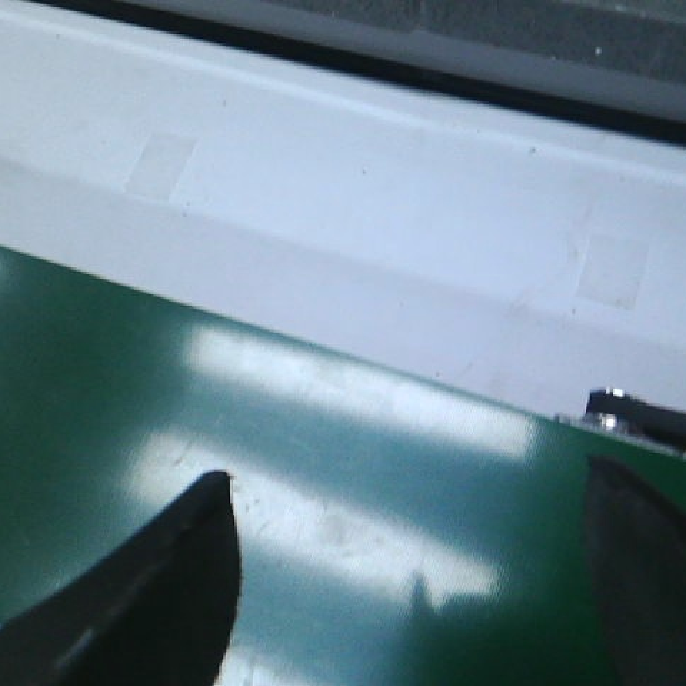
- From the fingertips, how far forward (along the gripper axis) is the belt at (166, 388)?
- Looks like 0.171 m.
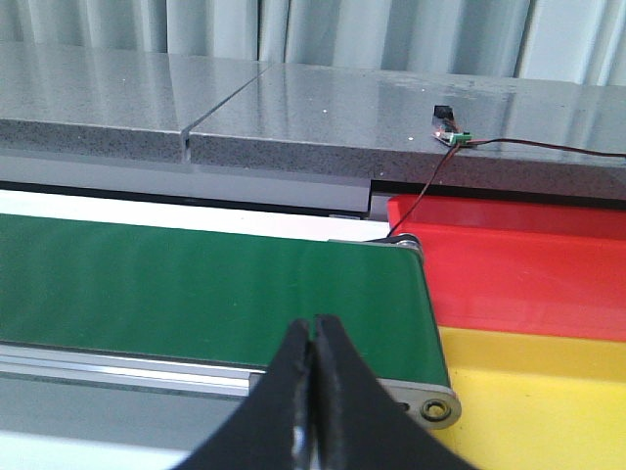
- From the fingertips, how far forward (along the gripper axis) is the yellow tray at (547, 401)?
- Looks like 0.180 m.
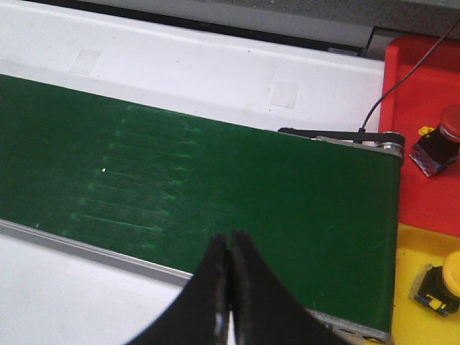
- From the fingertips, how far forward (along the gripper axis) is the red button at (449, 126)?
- Looks like 0.222 m.
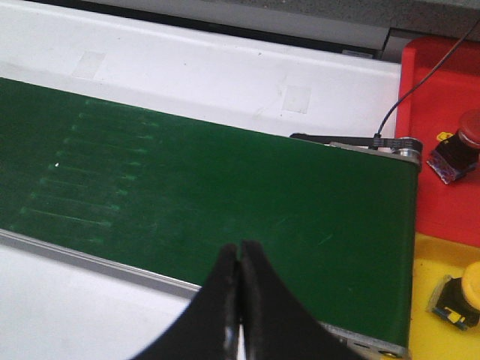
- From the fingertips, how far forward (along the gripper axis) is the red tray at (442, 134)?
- Looks like 0.265 m.
